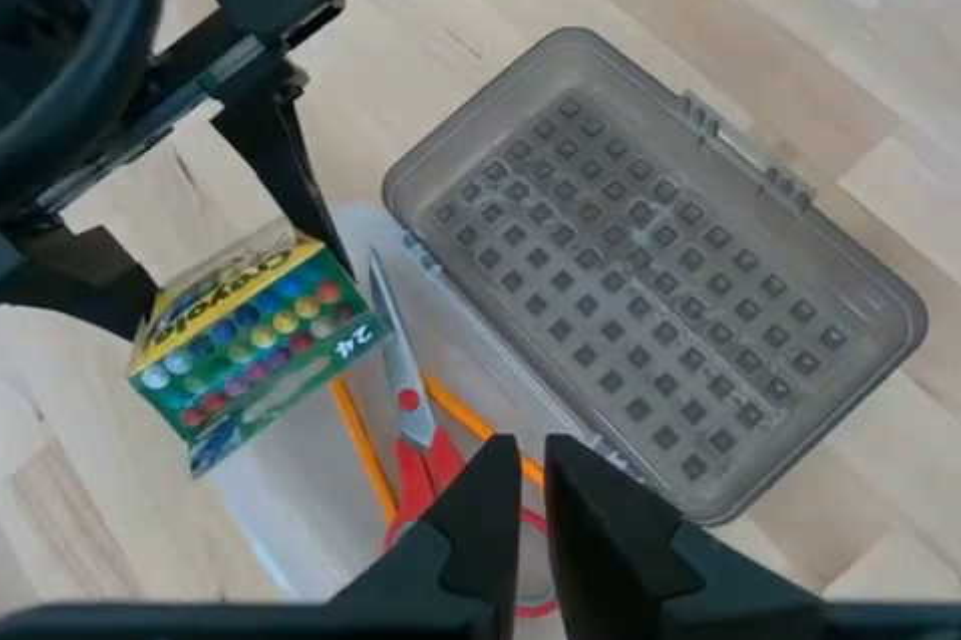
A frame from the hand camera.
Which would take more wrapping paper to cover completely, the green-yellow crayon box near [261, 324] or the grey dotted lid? the grey dotted lid
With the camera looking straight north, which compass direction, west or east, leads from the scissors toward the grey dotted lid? east
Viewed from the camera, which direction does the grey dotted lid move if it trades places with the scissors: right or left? left
